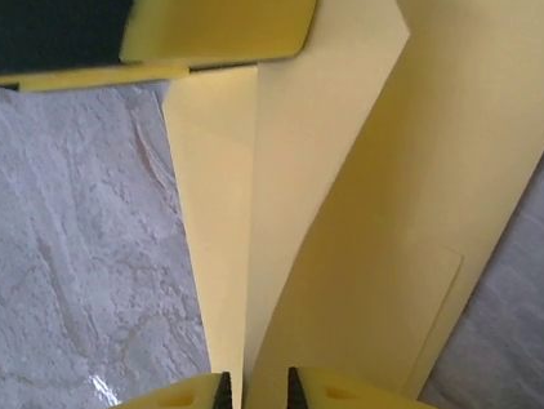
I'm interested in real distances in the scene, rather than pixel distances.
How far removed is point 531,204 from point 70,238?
134 millimetres

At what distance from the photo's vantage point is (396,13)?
96mm

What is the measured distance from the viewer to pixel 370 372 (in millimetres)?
99

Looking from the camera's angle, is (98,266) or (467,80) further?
(98,266)

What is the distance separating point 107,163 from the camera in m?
0.154

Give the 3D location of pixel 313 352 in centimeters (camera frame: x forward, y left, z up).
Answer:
(10.5, -0.9, -3.1)

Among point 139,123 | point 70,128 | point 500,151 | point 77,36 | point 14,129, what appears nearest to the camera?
point 77,36

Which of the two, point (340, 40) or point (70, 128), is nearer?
point (340, 40)

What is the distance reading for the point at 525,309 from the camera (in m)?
0.087

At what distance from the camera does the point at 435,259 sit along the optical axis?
9.3 cm

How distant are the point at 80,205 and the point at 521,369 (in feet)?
0.428

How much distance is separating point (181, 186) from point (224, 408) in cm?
6.6

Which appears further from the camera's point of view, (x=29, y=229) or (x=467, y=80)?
(x=29, y=229)

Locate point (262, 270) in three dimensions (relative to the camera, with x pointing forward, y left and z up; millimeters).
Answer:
(113, 2, -15)

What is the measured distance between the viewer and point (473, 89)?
0.091 metres

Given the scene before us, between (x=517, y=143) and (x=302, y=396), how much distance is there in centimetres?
5.6

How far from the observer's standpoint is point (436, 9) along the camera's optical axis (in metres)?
0.094

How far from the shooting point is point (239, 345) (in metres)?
0.117

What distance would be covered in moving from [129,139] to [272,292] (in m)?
0.069

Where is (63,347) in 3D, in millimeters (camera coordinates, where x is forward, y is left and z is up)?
(159, 67, -46)

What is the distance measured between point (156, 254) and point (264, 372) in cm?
4.7

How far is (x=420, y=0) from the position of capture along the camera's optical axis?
3.73 inches

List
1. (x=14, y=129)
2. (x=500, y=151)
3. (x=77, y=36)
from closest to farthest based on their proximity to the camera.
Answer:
(x=77, y=36) → (x=500, y=151) → (x=14, y=129)
